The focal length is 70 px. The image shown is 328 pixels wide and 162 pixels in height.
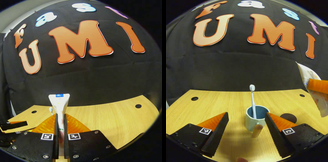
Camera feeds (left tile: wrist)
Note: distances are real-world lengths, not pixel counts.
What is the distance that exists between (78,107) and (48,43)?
57.3 cm

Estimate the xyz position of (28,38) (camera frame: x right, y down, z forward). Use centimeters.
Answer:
(-42.0, -46.0, 40.6)

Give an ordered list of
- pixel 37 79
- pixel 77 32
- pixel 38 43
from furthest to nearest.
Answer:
pixel 37 79, pixel 38 43, pixel 77 32

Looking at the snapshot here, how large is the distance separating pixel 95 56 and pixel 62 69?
22.7cm

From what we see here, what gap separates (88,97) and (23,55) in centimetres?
69.5

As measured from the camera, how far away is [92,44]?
368 millimetres

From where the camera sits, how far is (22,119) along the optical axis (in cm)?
32.3

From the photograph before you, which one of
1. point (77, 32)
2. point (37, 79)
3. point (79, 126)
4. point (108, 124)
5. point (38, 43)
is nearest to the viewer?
point (79, 126)

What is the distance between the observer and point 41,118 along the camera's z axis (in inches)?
14.73

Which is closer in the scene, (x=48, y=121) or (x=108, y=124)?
(x=48, y=121)

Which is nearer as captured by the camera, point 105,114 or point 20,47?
point 105,114

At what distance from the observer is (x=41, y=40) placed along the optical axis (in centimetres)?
40.2

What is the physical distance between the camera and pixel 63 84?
0.486 m

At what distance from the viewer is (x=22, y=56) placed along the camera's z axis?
473 mm

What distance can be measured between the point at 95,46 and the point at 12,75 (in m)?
0.832

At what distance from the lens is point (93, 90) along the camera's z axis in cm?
46.2

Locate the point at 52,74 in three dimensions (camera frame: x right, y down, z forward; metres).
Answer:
(-0.199, -0.056, 0.475)

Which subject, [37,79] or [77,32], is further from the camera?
[37,79]

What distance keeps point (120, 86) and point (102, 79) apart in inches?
5.43

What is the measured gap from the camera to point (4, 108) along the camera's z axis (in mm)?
416

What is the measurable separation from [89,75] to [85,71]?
0.117ft

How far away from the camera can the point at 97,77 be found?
0.431m

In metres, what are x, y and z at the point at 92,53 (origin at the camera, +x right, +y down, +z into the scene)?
(0.074, -0.179, 0.388)
